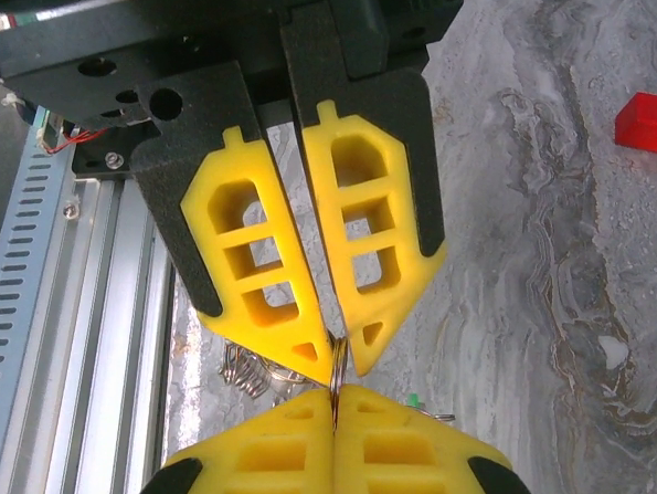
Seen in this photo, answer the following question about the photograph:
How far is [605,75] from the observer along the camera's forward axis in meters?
0.374

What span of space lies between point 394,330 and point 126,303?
0.831 feet

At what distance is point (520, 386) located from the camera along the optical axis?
10.68 inches

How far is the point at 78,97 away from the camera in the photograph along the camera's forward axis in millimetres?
89

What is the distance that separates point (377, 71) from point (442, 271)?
236mm

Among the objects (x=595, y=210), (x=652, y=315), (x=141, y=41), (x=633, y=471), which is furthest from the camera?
(x=595, y=210)

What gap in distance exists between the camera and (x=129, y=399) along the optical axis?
274 millimetres

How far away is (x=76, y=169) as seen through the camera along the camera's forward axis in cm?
33.7

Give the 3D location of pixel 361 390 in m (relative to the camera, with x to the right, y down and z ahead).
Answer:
(0.007, 0.030, 0.089)

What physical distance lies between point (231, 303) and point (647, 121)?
0.357 m

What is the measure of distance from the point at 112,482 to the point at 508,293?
278 mm

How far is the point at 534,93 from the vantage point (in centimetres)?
36.7

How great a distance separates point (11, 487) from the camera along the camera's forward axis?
0.254 metres

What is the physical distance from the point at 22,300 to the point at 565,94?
1.498 ft

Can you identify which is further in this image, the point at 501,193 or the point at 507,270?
the point at 501,193

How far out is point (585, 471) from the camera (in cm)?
25.1

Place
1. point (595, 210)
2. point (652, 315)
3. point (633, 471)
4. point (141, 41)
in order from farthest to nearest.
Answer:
point (595, 210) → point (652, 315) → point (633, 471) → point (141, 41)

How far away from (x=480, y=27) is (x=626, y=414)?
342 mm

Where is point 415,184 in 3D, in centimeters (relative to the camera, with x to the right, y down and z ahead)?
(1.8, -1.3, 9.1)

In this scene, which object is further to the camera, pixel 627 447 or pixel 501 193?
pixel 501 193

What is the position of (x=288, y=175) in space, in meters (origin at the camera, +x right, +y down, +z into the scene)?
(-0.031, -0.056, 0.338)

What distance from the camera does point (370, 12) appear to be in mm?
81

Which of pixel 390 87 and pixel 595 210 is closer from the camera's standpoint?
pixel 390 87
